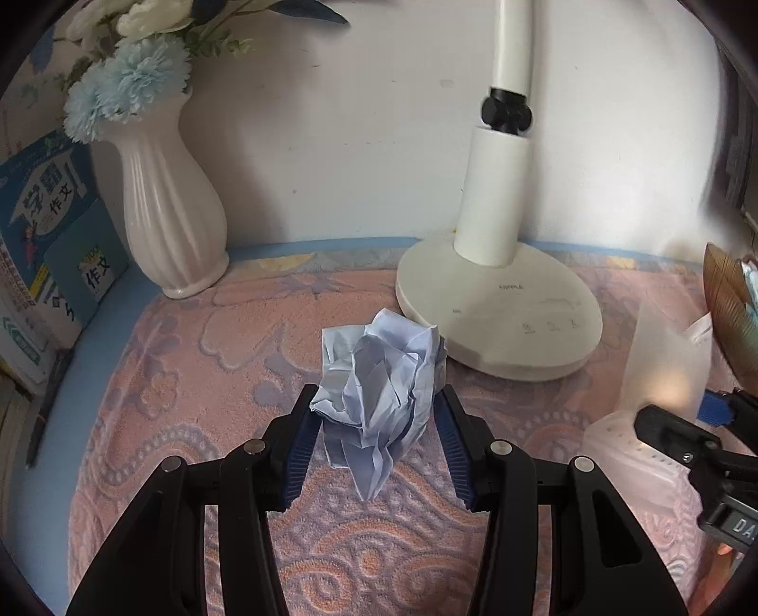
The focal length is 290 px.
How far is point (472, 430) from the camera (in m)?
0.082
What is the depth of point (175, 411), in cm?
13.1
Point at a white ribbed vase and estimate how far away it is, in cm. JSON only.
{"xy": [170, 208], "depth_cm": 16.5}
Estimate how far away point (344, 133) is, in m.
0.207
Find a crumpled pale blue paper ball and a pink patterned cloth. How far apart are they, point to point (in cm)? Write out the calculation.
Crumpled pale blue paper ball: pixel (379, 379), depth ~ 9.1 cm
Pink patterned cloth: pixel (189, 427), depth ~ 12.5 cm
Gap in the image plane ~ 10.8 cm
Depth gap = 12.5 - 9.1 = 3.4 cm
Straight-line distance = sqrt(gap in the image plane**2 + depth gap**2) = sqrt(10.8**2 + 3.4**2) = 11.3 cm
